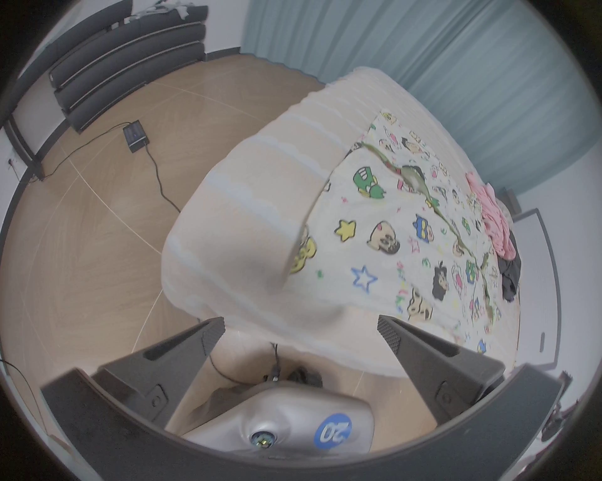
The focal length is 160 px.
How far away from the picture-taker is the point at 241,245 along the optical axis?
4.72 inches

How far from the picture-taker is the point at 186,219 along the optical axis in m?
0.125

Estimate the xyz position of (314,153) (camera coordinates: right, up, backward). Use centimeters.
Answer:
(1.6, 10.1, -17.5)

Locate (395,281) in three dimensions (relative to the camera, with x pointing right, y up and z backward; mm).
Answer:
(94, -41, -145)

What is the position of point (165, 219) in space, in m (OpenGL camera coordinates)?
(-0.473, 0.073, -0.471)

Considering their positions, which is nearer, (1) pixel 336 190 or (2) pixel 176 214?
(1) pixel 336 190

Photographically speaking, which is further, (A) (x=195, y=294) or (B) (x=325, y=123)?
(B) (x=325, y=123)

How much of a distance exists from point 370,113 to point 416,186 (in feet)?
0.677

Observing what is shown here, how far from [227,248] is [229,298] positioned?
0.044 m

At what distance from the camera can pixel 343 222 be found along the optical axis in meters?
0.143

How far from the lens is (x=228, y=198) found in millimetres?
128

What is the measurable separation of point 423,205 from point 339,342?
0.764ft

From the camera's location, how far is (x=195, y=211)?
0.407 feet

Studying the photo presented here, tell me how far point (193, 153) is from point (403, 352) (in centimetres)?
84.7

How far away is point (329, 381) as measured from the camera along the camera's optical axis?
47.8 centimetres

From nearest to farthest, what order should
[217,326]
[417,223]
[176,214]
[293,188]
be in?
[217,326], [293,188], [417,223], [176,214]

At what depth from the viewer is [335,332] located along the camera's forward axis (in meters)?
0.127

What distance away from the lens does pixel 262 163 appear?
0.150 metres

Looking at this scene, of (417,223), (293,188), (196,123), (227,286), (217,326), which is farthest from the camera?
(196,123)

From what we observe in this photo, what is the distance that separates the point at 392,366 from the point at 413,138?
48.9cm

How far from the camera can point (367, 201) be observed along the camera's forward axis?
162 millimetres

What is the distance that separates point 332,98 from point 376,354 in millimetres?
423
